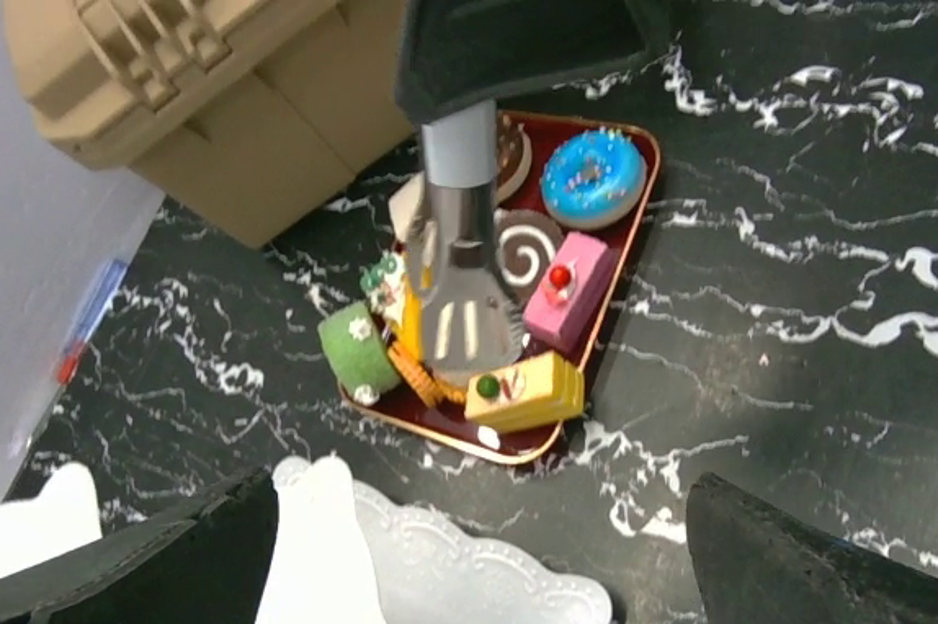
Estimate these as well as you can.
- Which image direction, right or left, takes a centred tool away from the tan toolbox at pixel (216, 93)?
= right
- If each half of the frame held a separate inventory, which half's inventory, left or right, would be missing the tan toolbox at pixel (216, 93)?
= right
